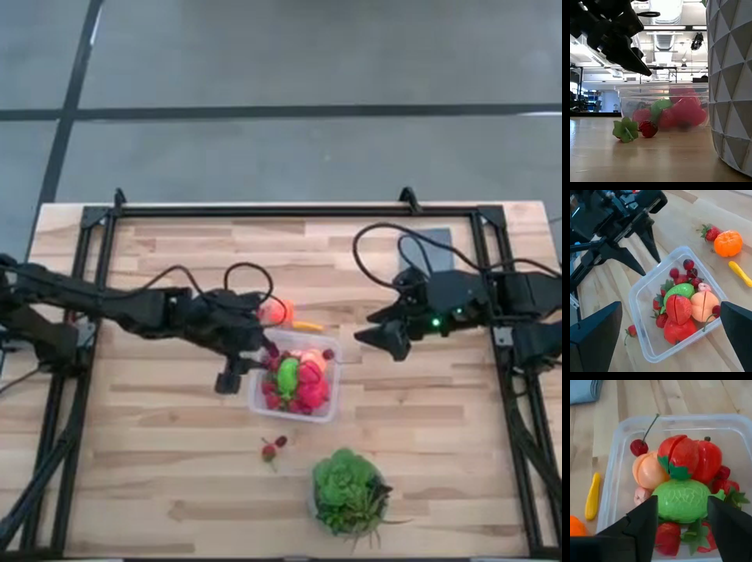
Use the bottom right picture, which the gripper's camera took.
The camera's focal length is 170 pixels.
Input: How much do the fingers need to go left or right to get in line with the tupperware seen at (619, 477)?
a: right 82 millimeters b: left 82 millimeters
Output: b
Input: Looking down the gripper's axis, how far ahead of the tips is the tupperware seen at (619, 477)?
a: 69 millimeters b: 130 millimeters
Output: b
